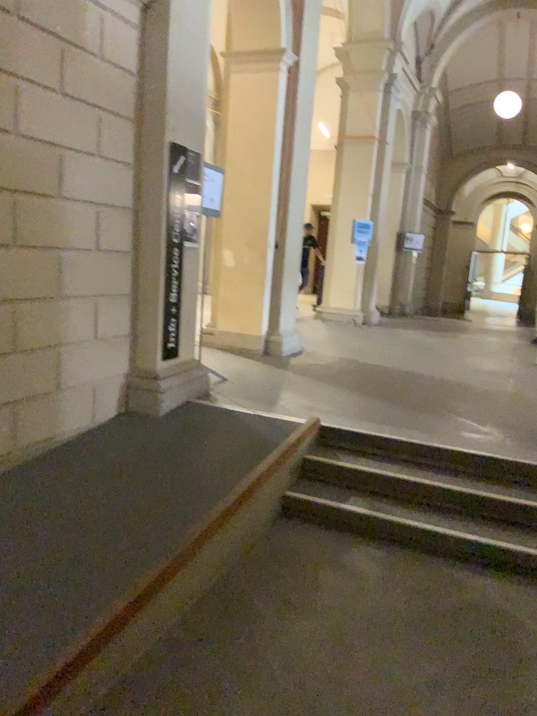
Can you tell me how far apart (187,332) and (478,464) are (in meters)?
2.29

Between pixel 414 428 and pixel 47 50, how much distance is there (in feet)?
10.6

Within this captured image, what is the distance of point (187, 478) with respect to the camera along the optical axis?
10.6 feet

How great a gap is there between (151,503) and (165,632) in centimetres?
71

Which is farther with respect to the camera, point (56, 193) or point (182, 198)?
point (182, 198)

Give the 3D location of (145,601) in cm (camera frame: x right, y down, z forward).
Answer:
(-47, 93, 226)

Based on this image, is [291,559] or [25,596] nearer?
[25,596]

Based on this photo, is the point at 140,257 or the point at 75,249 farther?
the point at 140,257

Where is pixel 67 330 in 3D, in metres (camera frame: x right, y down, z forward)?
(-1.21, -0.15, 3.56)

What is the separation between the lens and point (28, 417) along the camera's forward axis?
3.36 metres

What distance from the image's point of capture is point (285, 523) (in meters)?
3.49

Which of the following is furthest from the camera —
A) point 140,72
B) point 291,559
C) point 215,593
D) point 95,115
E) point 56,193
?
point 140,72

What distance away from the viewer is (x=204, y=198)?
441 centimetres

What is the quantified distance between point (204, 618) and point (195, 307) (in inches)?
103

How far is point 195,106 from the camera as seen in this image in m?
4.17

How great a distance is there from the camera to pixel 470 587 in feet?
9.59

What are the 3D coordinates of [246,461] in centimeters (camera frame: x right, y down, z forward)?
(-14, 61, 344)

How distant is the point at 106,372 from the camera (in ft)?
13.0

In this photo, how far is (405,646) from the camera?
2449 millimetres

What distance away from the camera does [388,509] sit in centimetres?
349

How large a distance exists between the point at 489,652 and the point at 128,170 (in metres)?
3.40

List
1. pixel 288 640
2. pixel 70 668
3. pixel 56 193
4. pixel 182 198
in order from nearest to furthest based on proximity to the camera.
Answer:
pixel 70 668 → pixel 288 640 → pixel 56 193 → pixel 182 198

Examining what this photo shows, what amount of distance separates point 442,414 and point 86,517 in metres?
2.81
